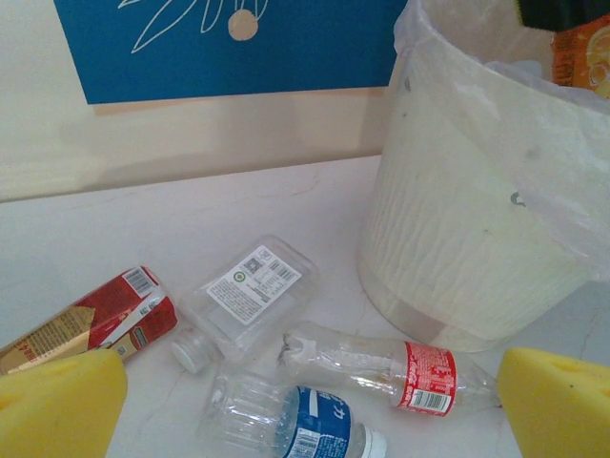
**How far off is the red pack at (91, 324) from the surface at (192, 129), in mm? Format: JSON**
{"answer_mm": 295}

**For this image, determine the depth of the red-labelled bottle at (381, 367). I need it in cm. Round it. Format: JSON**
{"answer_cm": 35}

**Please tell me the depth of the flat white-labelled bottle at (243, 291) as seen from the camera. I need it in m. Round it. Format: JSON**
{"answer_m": 0.39}

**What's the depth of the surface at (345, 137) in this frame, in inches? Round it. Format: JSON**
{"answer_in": 25}

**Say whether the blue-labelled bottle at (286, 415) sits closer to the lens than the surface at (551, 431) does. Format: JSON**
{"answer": false}

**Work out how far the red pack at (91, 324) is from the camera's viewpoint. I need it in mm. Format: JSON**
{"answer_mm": 325}

